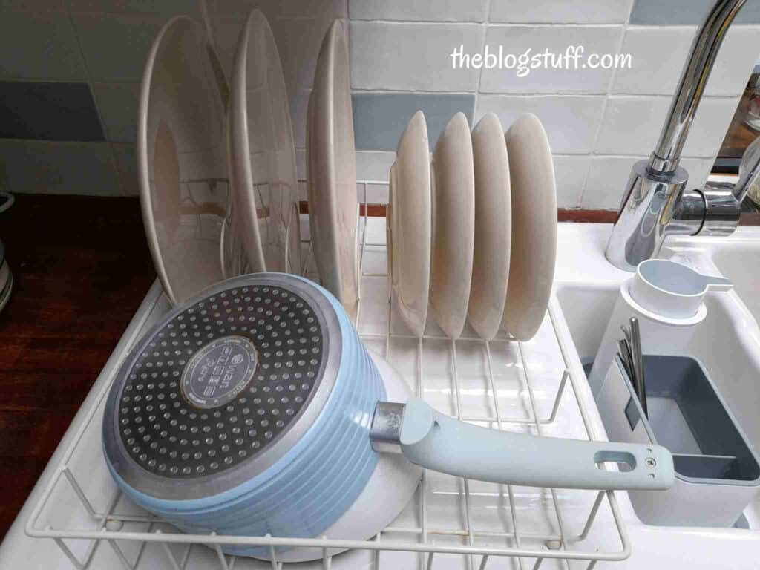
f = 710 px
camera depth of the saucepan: 44.4cm
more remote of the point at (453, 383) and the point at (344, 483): the point at (453, 383)
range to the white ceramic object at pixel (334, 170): 53.3cm
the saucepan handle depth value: 46.7cm
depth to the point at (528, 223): 57.3cm
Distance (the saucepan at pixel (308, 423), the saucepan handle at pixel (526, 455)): 14.5cm
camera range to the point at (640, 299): 67.0cm
